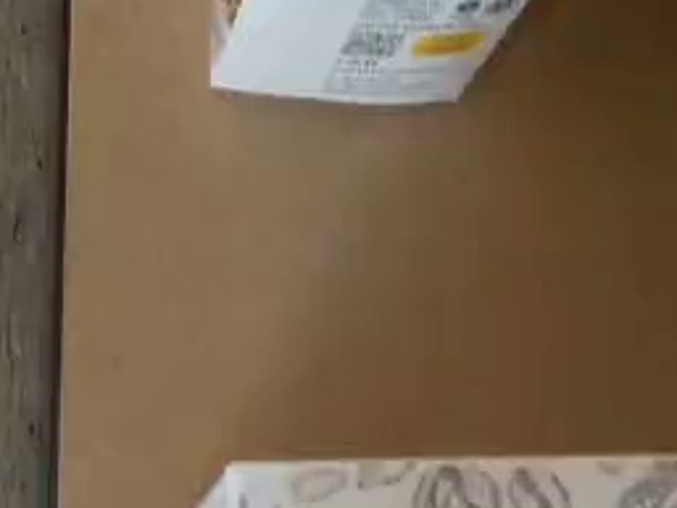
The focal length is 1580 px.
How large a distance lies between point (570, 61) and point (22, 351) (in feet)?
0.509

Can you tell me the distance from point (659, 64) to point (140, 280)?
0.132m

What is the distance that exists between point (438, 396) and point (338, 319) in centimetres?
2.8

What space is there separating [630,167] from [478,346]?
5.7 centimetres

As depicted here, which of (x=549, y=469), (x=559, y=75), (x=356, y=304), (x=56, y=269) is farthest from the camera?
(x=56, y=269)

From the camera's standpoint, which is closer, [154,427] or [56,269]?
[154,427]

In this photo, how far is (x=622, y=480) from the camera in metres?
0.162

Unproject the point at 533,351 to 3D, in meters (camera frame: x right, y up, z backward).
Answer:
(0.043, -0.022, -0.360)

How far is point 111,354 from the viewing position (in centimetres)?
34.2

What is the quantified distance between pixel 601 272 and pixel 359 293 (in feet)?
0.183

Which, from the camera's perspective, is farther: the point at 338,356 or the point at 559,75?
the point at 559,75

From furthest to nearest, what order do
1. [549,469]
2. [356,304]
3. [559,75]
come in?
[559,75] > [356,304] > [549,469]

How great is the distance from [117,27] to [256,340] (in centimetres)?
7.9

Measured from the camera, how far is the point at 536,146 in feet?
1.230

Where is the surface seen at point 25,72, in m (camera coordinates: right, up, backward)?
(-0.086, 0.050, -0.436)

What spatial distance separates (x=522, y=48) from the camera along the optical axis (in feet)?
1.250

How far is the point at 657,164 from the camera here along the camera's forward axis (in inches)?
14.94

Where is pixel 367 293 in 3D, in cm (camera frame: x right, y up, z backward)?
(0.7, -0.9, -35.6)

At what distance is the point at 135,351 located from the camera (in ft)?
1.126

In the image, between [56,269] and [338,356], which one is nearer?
[338,356]

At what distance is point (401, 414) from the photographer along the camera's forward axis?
35.0cm

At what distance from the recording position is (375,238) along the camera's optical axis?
0.361 metres

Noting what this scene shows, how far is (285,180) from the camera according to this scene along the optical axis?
14.20 inches
